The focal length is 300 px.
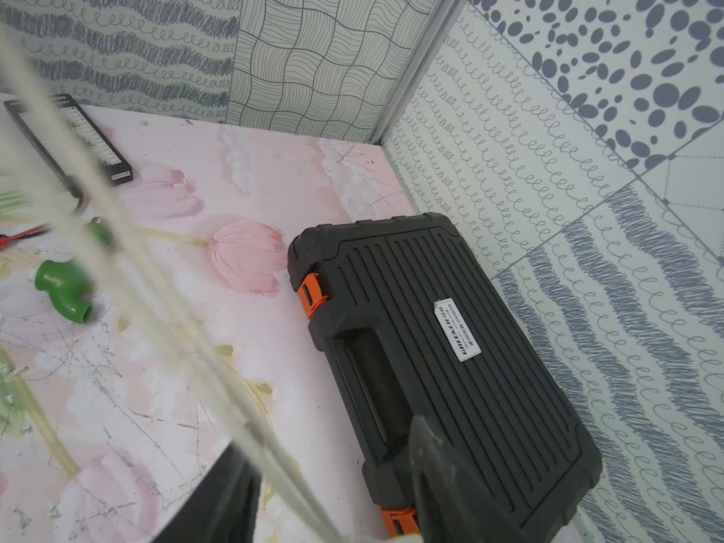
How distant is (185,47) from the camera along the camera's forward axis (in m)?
0.429

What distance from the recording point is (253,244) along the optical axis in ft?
1.317

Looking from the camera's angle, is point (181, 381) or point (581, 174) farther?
point (581, 174)

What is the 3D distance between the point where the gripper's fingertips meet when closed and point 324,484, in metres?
0.256

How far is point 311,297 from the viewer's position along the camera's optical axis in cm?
34.5

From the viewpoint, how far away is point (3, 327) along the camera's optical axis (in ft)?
0.783

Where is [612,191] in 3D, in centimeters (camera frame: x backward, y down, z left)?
(-38.8, -8.9, -29.4)

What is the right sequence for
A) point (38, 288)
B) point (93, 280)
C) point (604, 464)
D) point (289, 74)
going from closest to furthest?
point (38, 288) < point (93, 280) < point (604, 464) < point (289, 74)

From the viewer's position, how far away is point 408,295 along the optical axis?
37.5 cm

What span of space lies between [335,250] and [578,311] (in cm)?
32.8

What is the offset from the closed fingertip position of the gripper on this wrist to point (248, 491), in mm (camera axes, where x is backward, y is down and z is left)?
(15, 7, 23)

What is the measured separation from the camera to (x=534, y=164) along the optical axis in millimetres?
456

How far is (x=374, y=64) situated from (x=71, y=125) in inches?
19.54

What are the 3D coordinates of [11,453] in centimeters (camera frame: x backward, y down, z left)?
(-20.9, 13.0, 26.7)

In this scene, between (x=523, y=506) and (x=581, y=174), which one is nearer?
(x=523, y=506)

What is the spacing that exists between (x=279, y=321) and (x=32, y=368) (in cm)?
22.3

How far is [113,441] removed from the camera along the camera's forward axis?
0.241 m

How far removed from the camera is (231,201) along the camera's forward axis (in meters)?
0.419

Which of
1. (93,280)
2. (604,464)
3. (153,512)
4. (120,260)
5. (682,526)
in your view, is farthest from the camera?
(604,464)

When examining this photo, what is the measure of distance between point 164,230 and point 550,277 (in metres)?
0.515

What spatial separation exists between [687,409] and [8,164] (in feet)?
2.550

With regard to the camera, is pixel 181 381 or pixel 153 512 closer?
pixel 153 512

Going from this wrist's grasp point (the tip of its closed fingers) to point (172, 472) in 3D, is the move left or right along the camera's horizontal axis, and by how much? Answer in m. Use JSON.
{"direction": "left", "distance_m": 0.156}

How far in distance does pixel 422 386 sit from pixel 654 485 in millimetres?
299

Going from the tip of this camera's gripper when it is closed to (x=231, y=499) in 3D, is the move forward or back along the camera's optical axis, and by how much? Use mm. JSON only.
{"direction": "back", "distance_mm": 26}

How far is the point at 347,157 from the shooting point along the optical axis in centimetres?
60.3

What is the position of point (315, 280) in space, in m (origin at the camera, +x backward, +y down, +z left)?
(-0.335, 0.009, 0.054)
